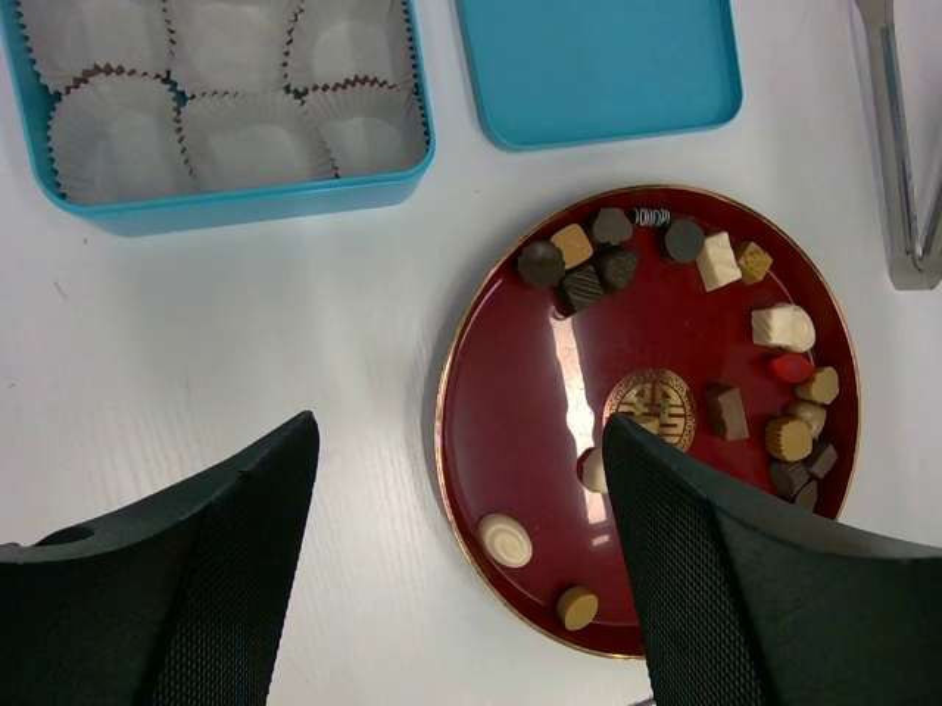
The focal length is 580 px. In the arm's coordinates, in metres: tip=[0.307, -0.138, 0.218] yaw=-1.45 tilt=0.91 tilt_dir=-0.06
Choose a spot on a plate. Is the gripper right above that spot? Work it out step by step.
Plate: pixel (535, 378)
Going straight down, the gripper lands at: (383, 391)
Offset right in the image ~ 0.094 m
Offset up in the image ~ 0.007 m
Image right, in the arm's axes = (cos(yaw), sin(yaw)) = (cos(-1.45), sin(-1.45)) = (0.121, -0.993)
Image up, in the arm's axes = (-sin(yaw), cos(yaw)) = (0.993, 0.121)
Move = offset right * image right + offset up * image up = 0.094 * (0.121, -0.993) + 0.007 * (0.993, 0.121) = (0.018, -0.092) m
Target = tip + move = (0.307, -0.138) + (0.018, -0.092) = (0.325, -0.230) m
Distance to move = sqrt(0.018**2 + (-0.092)**2) = 0.094 m
Lined up (within 0.02 m)? 0.094 >= 0.02, so no
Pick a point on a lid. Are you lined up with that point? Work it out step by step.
Lid: pixel (567, 72)
Going straight down, the gripper lands at: (383, 391)
Offset right in the image ~ 0.116 m
Offset up in the image ~ 0.203 m
Image right, in the arm's axes = (cos(yaw), sin(yaw)) = (cos(-1.45), sin(-1.45)) = (0.121, -0.993)
Image up, in the arm's axes = (-sin(yaw), cos(yaw)) = (0.993, 0.121)
Move = offset right * image right + offset up * image up = 0.116 * (0.121, -0.993) + 0.203 * (0.993, 0.121) = (0.216, -0.091) m
Target = tip + move = (0.307, -0.138) + (0.216, -0.091) = (0.523, -0.229) m
Distance to move = sqrt(0.216**2 + (-0.091)**2) = 0.234 m
Lined up (within 0.02 m)? 0.234 >= 0.02, so no
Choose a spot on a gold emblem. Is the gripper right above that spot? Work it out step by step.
Gold emblem: pixel (655, 393)
Going straight down, the gripper lands at: (383, 391)
Offset right in the image ~ 0.181 m
Offset up in the image ~ -0.003 m
Image right, in the arm's axes = (cos(yaw), sin(yaw)) = (cos(-1.45), sin(-1.45)) = (0.121, -0.993)
Image up, in the arm's axes = (-sin(yaw), cos(yaw)) = (0.993, 0.121)
Move = offset right * image right + offset up * image up = 0.181 * (0.121, -0.993) + (-0.003) * (0.993, 0.121) = (0.019, -0.180) m
Target = tip + move = (0.307, -0.138) + (0.019, -0.180) = (0.326, -0.318) m
Distance to move = sqrt(0.019**2 + (-0.180)**2) = 0.181 m
Lined up (within 0.02 m)? 0.181 >= 0.02, so no
